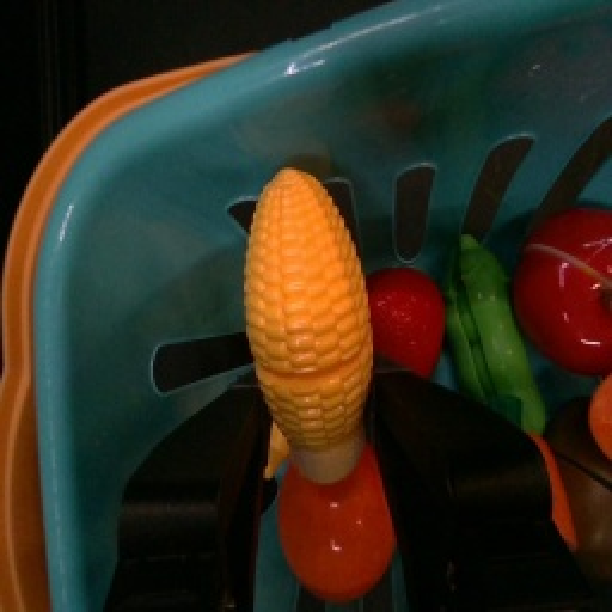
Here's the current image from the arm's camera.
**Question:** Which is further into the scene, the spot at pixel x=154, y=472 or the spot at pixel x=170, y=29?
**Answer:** the spot at pixel x=170, y=29

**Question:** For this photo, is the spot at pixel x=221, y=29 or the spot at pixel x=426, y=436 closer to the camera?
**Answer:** the spot at pixel x=426, y=436

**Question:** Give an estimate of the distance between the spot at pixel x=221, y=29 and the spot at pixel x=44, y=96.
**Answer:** about 13.5 cm

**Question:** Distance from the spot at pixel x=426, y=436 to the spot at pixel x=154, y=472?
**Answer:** about 5.8 cm

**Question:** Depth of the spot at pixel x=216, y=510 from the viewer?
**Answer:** about 7.0 cm

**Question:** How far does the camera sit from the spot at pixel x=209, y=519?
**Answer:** about 7.0 cm

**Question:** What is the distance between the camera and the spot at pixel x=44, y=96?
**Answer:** about 26.5 cm

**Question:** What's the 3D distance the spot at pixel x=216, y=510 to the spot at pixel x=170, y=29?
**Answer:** about 26.2 cm

